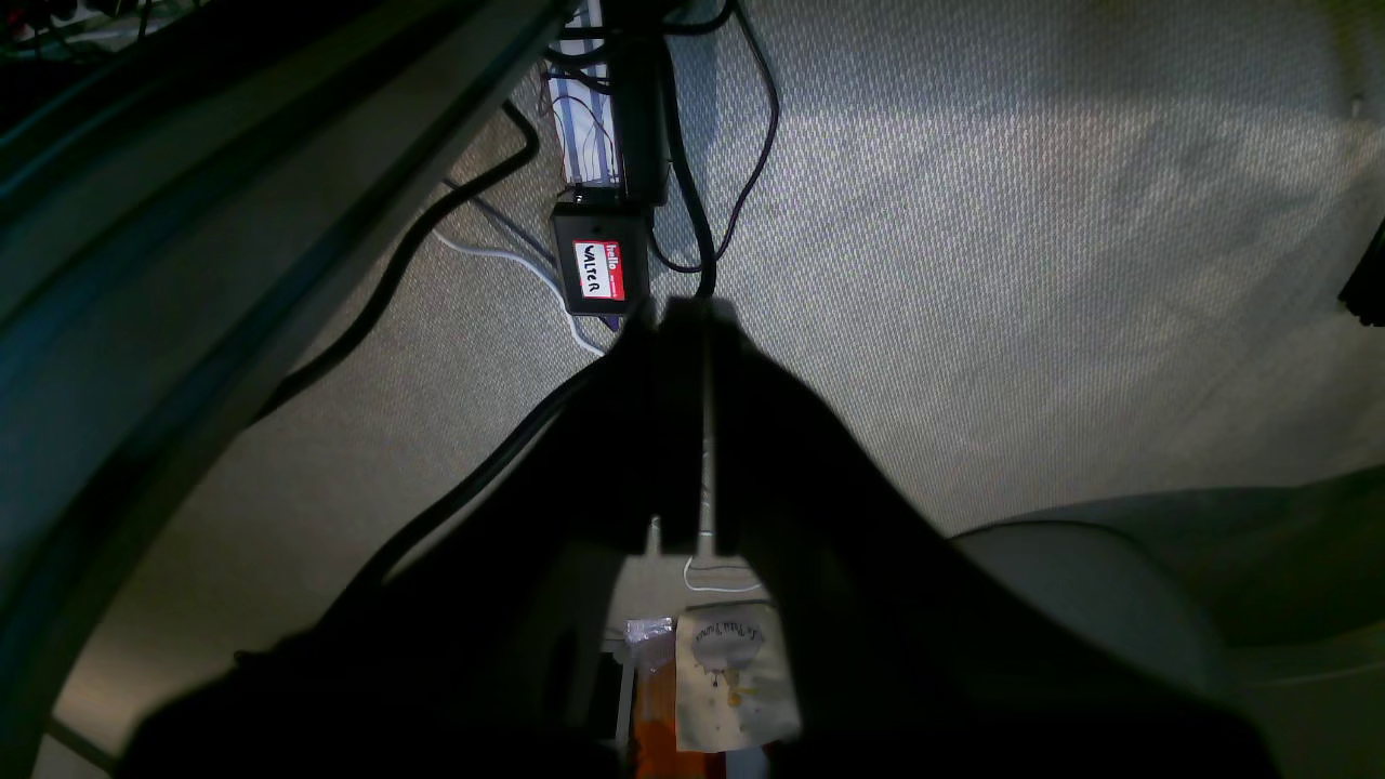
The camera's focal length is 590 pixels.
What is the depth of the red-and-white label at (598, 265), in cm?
61.0
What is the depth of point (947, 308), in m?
0.70
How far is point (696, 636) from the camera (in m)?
1.21
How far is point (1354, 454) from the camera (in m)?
0.85
